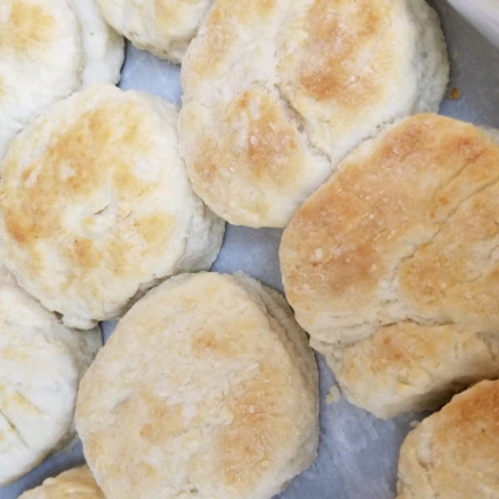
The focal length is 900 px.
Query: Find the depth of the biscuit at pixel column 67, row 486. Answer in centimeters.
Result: 26.5
